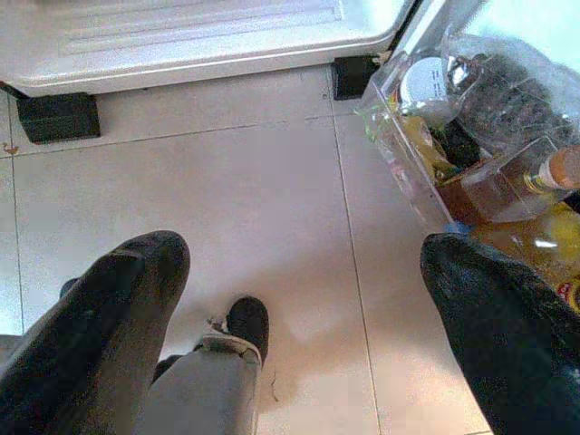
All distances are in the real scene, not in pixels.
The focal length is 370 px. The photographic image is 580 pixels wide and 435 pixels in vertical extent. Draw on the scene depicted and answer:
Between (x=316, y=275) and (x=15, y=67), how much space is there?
1.784 feet

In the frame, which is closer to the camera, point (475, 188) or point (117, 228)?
point (475, 188)

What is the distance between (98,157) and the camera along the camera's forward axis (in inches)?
24.54

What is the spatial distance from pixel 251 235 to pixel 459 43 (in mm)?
410

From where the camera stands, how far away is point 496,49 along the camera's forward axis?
0.334 m

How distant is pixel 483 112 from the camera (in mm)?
356

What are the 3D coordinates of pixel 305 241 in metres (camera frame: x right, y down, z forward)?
(0.027, 0.050, 0.632)

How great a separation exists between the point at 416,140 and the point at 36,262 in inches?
24.66

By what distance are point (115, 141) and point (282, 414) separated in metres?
0.543

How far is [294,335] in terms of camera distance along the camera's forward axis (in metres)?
0.623

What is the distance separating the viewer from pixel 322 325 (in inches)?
24.72

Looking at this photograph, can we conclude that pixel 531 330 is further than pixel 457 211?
No

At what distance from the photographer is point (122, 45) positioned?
52.9 centimetres

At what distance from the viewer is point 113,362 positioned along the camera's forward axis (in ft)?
0.204

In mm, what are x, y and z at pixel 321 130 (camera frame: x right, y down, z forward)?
(53, -141, 635)

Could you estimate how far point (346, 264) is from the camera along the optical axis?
0.638m
